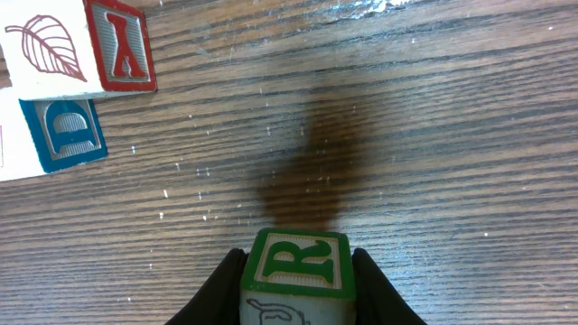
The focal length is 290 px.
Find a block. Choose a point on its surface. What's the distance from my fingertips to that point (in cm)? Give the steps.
Where the fingertips would meet: pixel (286, 267), depth ≈ 9.5 cm
Block: pixel (298, 285), depth ≈ 7.4 cm
Ahead = object depth - fingertip depth = 7.4 - 9.5 = -2.1 cm
Right of the fingertips ≈ 0.3 cm
Down from the fingertips ≈ -0.3 cm
Distance = sqrt(ahead^2 + right^2 + down^2) = sqrt((-2.1)^2 + 0.3^2 + (-0.3)^2) = 2.1 cm
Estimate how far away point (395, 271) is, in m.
0.12
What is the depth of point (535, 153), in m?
0.10
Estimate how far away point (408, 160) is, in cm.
10.8
